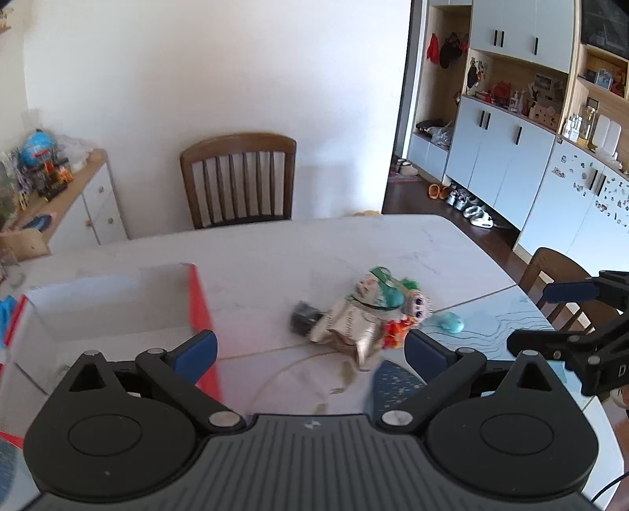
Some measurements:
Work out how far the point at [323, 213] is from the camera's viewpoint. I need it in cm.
143 cm

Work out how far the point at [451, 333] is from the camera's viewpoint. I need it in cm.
40 cm

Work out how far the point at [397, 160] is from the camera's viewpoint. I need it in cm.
288 cm

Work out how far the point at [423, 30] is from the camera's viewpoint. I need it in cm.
206 cm

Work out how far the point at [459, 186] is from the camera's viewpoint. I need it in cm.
240 cm

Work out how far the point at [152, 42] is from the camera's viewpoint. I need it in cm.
71 cm

